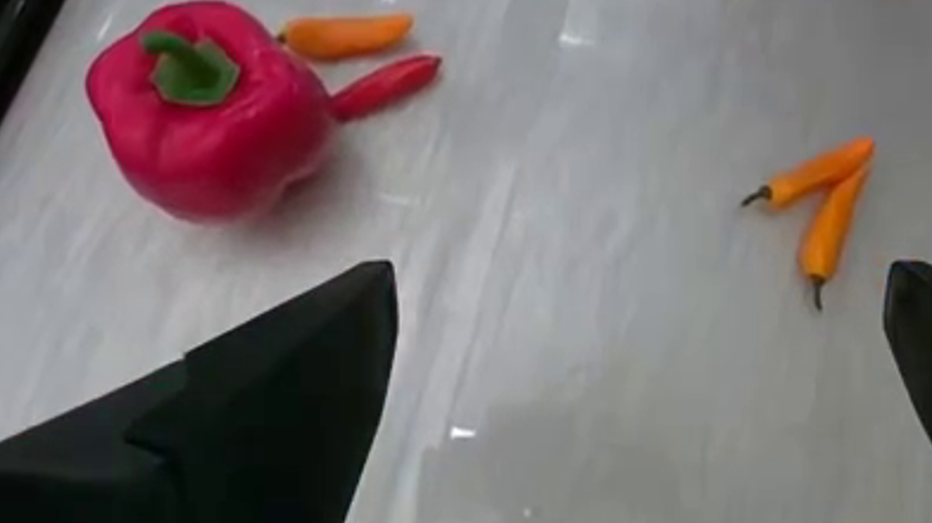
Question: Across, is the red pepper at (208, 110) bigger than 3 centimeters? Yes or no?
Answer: Yes

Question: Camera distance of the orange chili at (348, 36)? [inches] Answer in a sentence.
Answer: The orange chili at (348, 36) lies at roughly 13.3 inches from the camera.

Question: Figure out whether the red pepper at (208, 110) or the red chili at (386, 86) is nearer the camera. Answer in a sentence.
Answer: In the comparison between the red chili at (386, 86) and the red pepper at (208, 110), the closer to the camera is the red pepper.

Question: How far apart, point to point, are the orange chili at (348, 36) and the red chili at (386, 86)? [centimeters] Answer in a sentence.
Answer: The vector from the orange chili at (348, 36) to the red chili at (386, 86) has a length of 3.0 centimeters.

